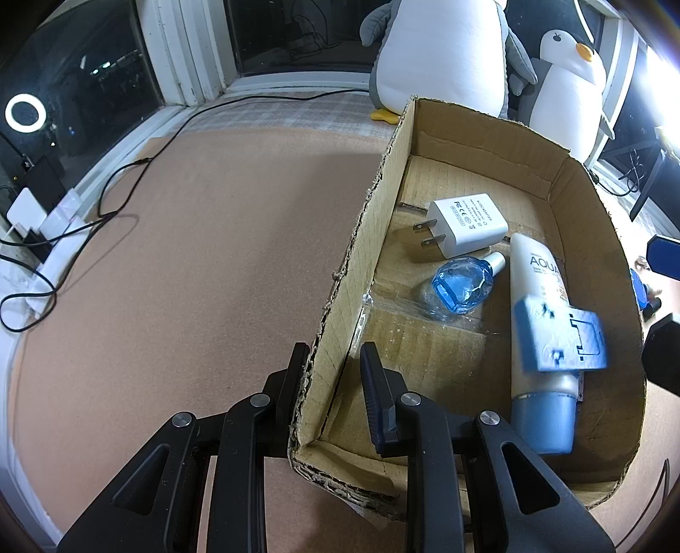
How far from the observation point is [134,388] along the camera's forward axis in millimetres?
124

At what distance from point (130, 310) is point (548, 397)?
0.868 feet

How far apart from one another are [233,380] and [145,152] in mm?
372

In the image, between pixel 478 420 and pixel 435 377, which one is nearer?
pixel 478 420

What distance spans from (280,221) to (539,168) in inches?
9.56

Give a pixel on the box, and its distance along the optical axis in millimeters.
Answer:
[361, 238], 104 millimeters

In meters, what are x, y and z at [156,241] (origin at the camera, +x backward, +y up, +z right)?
(-0.185, 0.036, -0.157)

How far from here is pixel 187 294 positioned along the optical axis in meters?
0.159

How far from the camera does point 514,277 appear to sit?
13.3 centimetres

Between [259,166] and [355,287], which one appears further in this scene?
[259,166]

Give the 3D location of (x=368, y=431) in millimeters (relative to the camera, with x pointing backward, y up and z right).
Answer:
(-112, -72, 15)

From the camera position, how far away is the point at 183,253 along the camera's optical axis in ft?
0.579

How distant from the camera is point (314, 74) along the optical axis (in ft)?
1.118

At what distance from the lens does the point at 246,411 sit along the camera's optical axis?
0.231 feet

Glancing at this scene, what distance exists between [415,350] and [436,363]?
0.044 ft

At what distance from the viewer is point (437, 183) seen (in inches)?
7.69

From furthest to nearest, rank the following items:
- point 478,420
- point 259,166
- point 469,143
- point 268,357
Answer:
point 259,166, point 469,143, point 268,357, point 478,420

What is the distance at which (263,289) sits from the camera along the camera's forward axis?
0.159 metres
